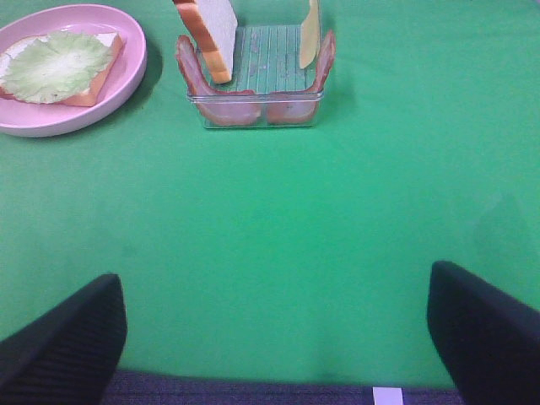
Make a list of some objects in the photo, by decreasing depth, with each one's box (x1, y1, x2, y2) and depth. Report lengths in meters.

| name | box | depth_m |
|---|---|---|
| clear plastic basket | [187, 0, 324, 128] | 0.503 |
| sandwich | [0, 30, 123, 106] | 0.467 |
| pink plate | [0, 4, 147, 138] | 0.455 |

